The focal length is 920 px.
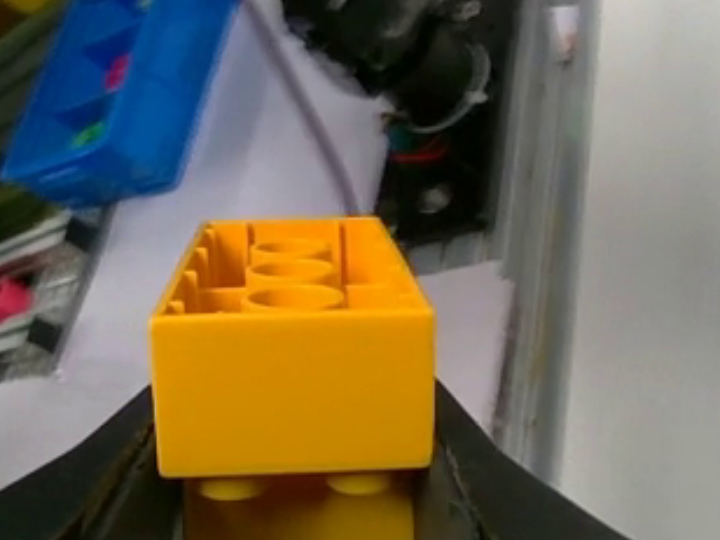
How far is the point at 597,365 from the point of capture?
441 mm

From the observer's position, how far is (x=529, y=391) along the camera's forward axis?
462 mm

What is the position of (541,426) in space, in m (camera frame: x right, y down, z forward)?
(0.089, 0.077, 0.448)

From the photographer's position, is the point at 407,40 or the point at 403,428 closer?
the point at 403,428

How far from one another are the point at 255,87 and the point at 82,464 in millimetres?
743

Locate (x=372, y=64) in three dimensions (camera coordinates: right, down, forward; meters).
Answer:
(0.007, -0.113, 0.509)

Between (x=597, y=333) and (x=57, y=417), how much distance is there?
1.721 feet

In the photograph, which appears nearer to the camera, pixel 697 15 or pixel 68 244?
pixel 697 15

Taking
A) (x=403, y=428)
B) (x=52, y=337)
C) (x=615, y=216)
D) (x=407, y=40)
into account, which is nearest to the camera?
(x=403, y=428)

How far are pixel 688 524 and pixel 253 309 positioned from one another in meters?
0.32

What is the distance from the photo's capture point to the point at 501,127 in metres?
0.56

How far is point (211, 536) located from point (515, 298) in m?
0.39

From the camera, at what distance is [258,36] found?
85.9 cm

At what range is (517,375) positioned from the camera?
473mm

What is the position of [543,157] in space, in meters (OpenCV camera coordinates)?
(0.106, -0.065, 0.535)

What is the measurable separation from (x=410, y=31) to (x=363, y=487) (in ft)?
1.39

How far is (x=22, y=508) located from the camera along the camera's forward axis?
88mm

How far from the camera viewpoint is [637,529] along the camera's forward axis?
1.276 feet

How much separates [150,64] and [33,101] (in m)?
0.19

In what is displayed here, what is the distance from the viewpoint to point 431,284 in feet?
1.78

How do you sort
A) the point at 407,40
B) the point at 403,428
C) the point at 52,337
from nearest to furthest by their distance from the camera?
the point at 403,428 < the point at 407,40 < the point at 52,337

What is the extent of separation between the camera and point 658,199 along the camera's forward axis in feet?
1.51
